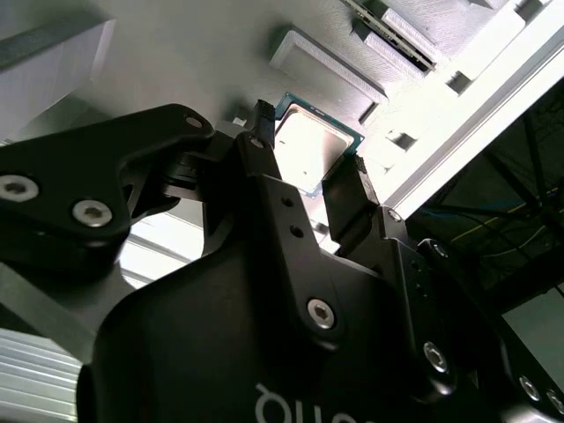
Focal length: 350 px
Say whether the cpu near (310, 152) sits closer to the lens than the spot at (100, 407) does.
No.
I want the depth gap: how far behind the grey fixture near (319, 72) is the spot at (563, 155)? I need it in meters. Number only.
0.959
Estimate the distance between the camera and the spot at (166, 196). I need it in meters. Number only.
0.117
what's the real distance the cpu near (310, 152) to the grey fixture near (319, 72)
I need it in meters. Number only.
0.038
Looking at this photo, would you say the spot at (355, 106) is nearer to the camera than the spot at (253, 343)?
No.
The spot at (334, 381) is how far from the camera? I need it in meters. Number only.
0.066
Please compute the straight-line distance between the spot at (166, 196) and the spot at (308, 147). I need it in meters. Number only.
0.068
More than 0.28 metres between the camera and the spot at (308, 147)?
No.
